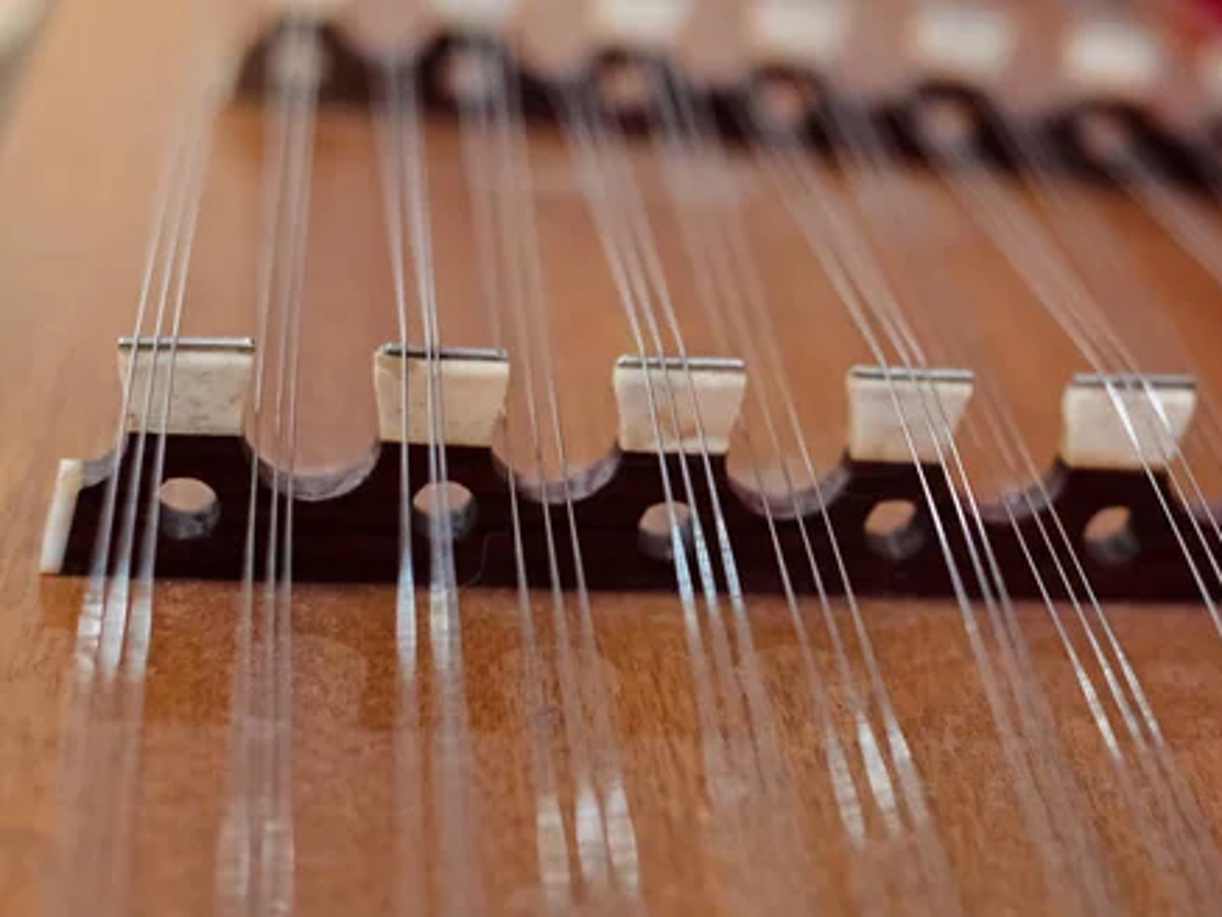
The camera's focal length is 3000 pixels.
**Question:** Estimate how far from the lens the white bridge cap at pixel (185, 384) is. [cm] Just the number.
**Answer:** 41.4

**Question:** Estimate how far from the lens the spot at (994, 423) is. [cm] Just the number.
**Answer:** 49.2

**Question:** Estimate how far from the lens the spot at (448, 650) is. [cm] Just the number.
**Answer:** 41.0

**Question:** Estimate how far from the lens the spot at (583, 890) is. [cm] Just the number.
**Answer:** 36.9

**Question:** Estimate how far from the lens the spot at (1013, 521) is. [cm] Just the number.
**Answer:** 44.3

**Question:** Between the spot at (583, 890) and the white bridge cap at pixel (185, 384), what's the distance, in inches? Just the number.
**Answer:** 3.8

